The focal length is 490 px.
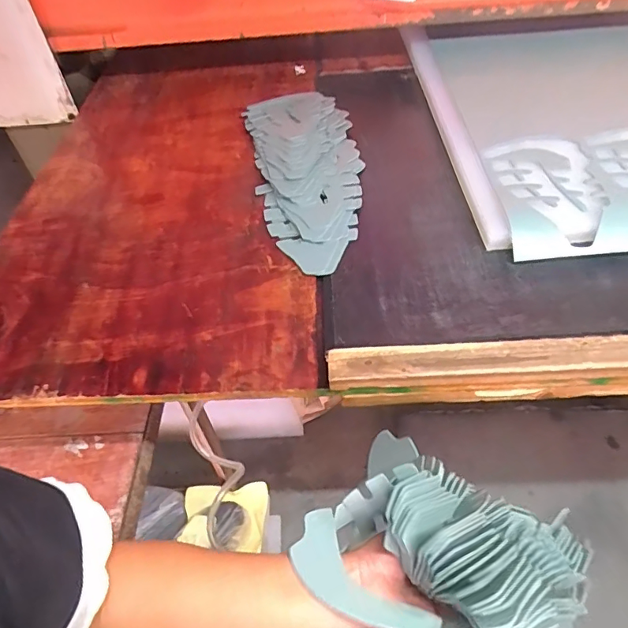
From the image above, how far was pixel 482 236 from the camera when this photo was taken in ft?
1.812

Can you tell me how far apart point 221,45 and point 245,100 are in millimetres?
101

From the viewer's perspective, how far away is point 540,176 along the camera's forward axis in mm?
580

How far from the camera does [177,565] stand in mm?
353

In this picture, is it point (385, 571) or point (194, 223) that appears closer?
point (385, 571)

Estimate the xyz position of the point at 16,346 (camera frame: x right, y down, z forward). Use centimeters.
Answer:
(-31.3, 3.4, 51.1)

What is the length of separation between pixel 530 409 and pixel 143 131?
1.130 meters

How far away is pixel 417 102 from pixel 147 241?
0.478m

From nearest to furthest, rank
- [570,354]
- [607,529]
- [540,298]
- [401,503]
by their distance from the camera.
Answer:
[401,503], [570,354], [540,298], [607,529]

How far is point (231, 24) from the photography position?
0.761 metres

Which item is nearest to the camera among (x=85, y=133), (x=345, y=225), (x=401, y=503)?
(x=401, y=503)

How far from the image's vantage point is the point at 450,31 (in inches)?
31.00

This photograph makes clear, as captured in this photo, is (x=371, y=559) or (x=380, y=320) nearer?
(x=371, y=559)

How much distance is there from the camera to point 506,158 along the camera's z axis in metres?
0.606

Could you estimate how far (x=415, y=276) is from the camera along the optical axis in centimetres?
53.0

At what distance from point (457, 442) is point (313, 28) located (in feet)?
3.407

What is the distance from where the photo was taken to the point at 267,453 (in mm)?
1378

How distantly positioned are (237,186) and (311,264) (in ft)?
0.636

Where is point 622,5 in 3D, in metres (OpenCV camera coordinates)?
(0.461, -0.461, 0.727)

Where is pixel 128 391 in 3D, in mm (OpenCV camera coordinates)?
(-181, 76, 475)

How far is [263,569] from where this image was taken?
36.6cm

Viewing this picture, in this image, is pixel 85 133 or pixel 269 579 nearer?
pixel 269 579

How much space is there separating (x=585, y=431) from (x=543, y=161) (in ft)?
3.107
